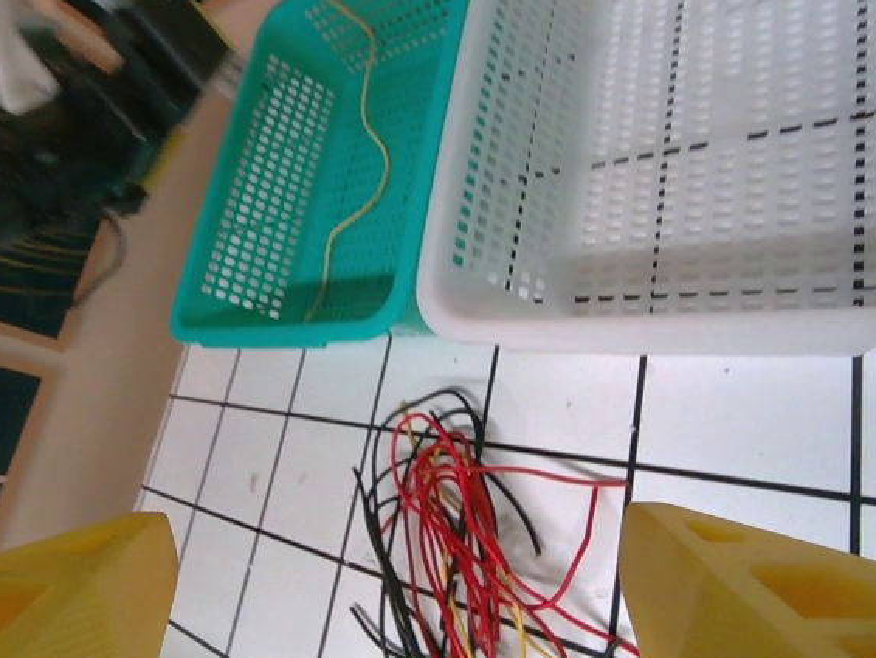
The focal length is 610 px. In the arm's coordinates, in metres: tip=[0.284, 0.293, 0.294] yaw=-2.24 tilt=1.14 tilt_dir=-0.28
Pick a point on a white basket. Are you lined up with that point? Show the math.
White basket: at (656, 173)
Where the gripper would land if lowered straight down: (786, 626)
Gap right in the image: about 0.011 m (as if seen from straight overhead; perspective puts the point's pixel left of the landing spot)
Gap up in the image: about 0.255 m
Image right, in the arm's axes = (cos(yaw), sin(yaw)) = (cos(-2.24), sin(-2.24)) = (-0.620, -0.784)
Image up, in the arm's axes = (-sin(yaw), cos(yaw)) = (0.784, -0.620)
Move = gap right * image right + gap up * image up = 0.011 * (-0.620, -0.784) + 0.255 * (0.784, -0.620) = (0.193, -0.167) m
New position = tip + move = (0.284, 0.293) + (0.193, -0.167) = (0.477, 0.126) m
Distance to move = sqrt(0.193^2 + (-0.167)^2) = 0.255 m
Lined up (within 0.02 m)? 0.255 >= 0.02, so no
